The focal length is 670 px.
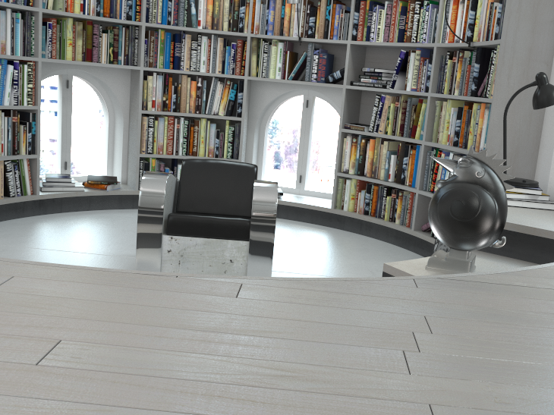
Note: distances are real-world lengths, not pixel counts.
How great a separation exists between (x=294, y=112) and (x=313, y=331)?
28048 millimetres

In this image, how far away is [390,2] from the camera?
18.5 feet

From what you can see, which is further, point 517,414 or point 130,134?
point 130,134

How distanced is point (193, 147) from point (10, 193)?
1.66 meters

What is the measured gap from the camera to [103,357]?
140cm

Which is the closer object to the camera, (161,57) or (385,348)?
(385,348)

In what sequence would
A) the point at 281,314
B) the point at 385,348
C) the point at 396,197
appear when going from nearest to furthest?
the point at 385,348
the point at 281,314
the point at 396,197

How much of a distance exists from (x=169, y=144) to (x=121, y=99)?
0.62m

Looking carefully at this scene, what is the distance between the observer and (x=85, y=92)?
24.2 meters

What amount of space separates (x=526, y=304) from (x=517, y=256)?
4.47 feet

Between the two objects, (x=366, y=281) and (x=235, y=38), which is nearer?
(x=366, y=281)

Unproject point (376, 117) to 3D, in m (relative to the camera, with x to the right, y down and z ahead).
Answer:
(0.86, -0.77, 5.75)

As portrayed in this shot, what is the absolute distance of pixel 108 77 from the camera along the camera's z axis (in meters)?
6.20

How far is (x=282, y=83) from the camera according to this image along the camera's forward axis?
6.46m

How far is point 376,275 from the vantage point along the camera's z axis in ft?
15.4

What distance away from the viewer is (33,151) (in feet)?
18.1

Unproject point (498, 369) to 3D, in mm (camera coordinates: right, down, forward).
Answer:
(499, 364, 1495)

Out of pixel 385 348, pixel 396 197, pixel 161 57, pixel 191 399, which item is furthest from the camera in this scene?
pixel 161 57

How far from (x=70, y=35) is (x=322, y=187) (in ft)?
81.9

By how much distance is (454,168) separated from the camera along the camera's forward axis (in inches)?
114

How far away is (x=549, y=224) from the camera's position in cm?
333

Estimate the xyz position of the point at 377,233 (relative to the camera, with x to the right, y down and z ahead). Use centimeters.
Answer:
(87, 22, 579)

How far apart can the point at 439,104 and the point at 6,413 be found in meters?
4.57
